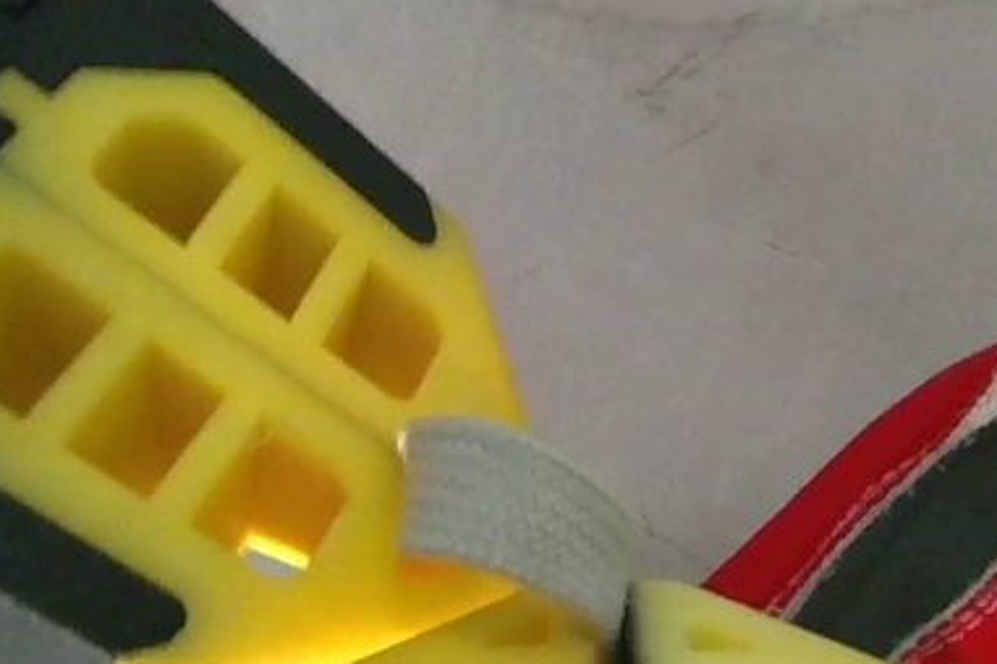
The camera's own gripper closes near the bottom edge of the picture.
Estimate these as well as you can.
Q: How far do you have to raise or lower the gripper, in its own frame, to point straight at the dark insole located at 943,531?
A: Shift 1.8 inches down.
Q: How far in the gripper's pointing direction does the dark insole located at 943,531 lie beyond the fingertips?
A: It's 2.6 inches.
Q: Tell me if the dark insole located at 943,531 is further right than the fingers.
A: yes
